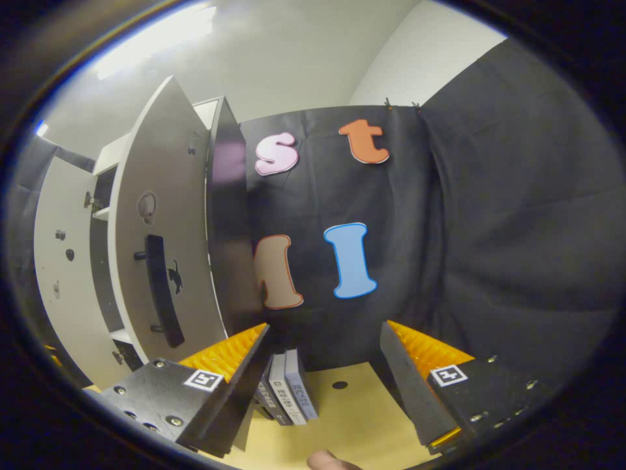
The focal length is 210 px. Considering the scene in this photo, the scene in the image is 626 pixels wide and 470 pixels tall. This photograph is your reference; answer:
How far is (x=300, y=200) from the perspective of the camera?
791mm

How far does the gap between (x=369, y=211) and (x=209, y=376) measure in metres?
0.756

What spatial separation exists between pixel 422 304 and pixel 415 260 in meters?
0.229

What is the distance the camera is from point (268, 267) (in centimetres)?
74.9

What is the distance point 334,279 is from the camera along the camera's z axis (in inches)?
29.38

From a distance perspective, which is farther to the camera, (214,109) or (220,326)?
(214,109)

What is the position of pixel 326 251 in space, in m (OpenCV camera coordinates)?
(0.049, 0.069, 0.757)

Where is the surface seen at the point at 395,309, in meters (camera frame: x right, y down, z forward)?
(0.318, 0.329, 0.714)

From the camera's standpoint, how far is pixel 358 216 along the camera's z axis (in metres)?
0.755

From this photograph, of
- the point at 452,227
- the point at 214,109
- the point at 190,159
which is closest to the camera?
the point at 190,159

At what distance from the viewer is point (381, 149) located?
773mm

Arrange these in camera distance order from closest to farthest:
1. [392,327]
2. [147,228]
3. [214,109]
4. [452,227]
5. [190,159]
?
[392,327]
[147,228]
[190,159]
[214,109]
[452,227]

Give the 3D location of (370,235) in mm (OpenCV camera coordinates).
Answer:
(210, 4, 744)

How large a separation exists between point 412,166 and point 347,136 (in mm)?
314

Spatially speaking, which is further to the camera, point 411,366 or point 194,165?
point 194,165

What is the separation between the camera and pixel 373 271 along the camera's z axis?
733 millimetres

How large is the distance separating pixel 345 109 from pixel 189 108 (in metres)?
0.776

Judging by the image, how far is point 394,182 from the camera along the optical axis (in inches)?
29.63

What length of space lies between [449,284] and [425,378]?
79.1 cm

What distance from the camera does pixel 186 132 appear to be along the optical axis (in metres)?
0.306

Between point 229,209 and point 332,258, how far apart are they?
413 millimetres

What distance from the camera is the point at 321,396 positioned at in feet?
1.718
